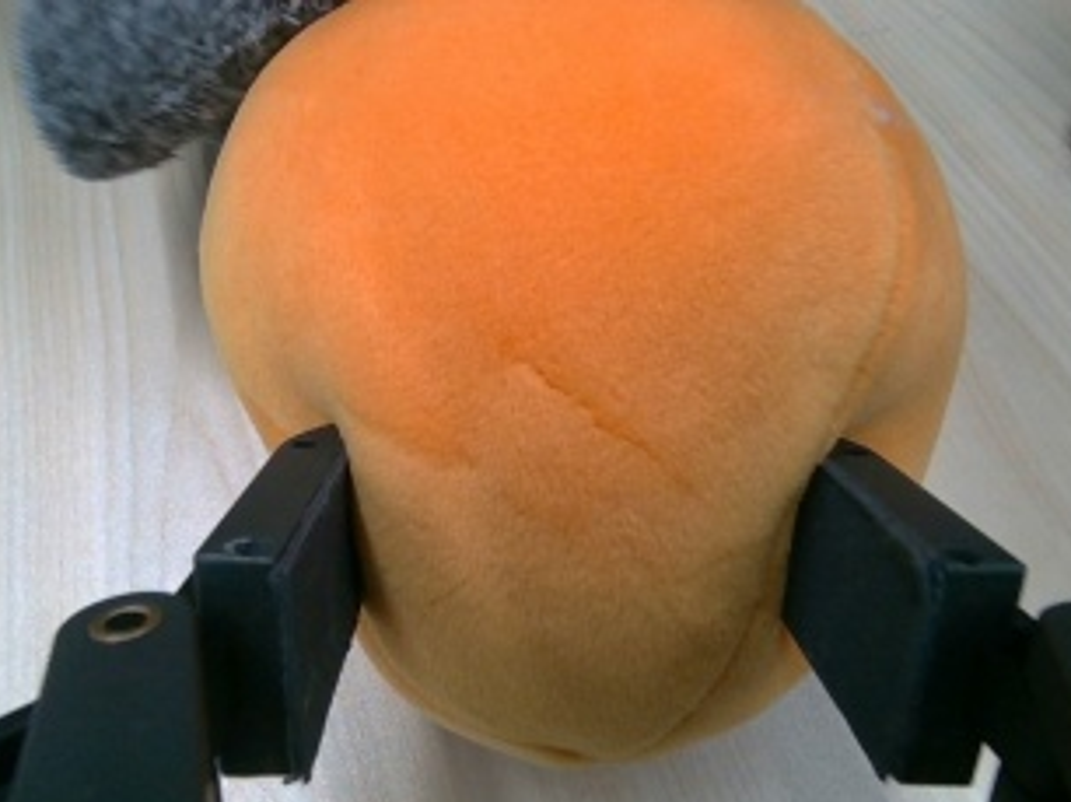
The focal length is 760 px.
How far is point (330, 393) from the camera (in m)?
0.087
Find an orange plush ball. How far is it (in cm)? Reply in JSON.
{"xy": [579, 253], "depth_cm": 8.1}
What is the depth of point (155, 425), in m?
0.178
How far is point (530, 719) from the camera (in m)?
0.086
